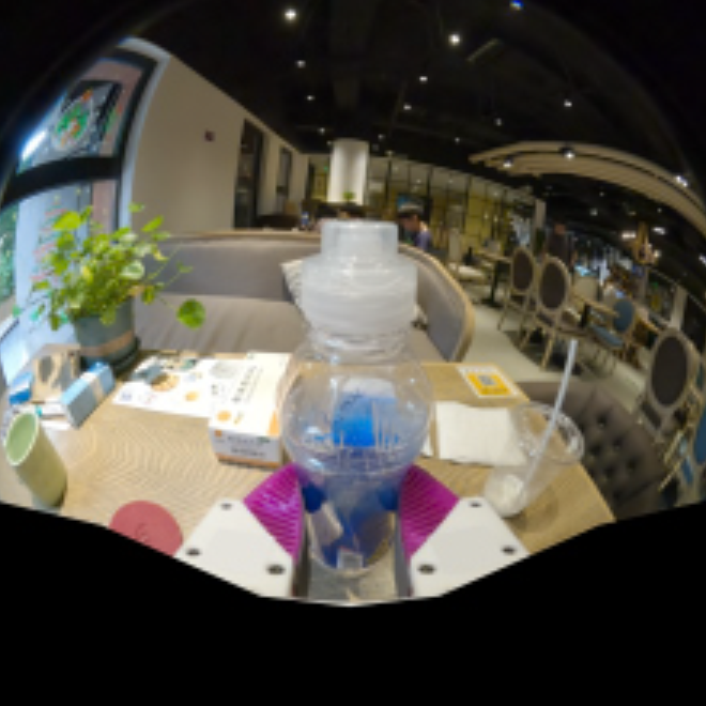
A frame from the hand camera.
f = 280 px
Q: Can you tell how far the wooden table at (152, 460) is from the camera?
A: 10 in
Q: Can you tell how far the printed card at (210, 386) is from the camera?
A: 15 in
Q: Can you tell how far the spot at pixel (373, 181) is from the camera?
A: 204 in
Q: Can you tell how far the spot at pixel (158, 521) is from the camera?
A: 7 in
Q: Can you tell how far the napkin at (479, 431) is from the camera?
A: 14 in
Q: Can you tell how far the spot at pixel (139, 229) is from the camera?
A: 52 in
